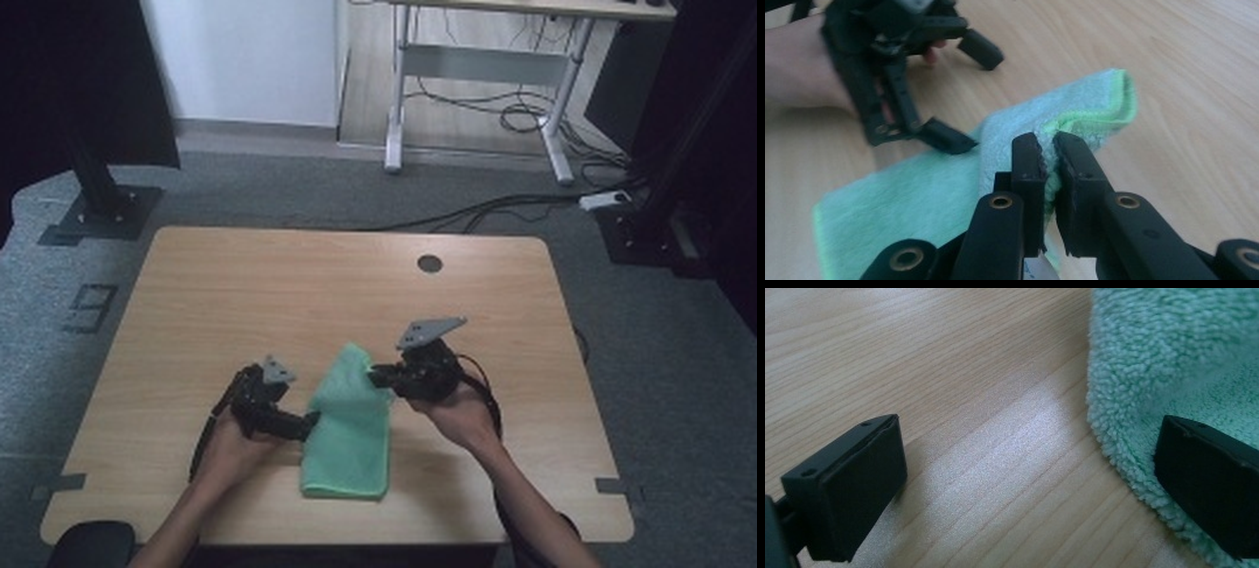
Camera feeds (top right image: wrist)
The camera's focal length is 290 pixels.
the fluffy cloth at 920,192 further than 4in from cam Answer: yes
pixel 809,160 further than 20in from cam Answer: no
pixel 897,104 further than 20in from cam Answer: no
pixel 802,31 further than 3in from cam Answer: yes
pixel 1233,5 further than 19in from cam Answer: no
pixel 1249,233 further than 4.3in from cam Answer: yes
